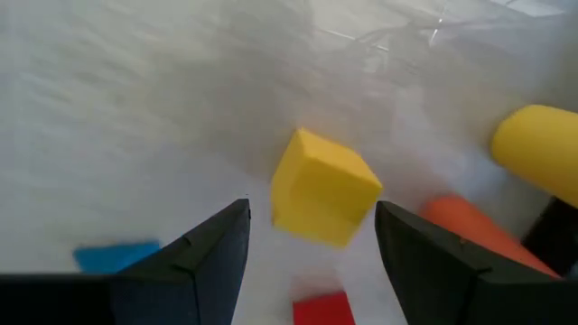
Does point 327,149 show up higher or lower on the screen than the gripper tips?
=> higher
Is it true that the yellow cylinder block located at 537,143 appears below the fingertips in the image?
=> no
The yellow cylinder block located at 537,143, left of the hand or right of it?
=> right
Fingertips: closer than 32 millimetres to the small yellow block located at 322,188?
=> yes
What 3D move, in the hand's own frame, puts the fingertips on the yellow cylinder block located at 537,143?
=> 82 millimetres right, 24 millimetres up and 8 millimetres forward
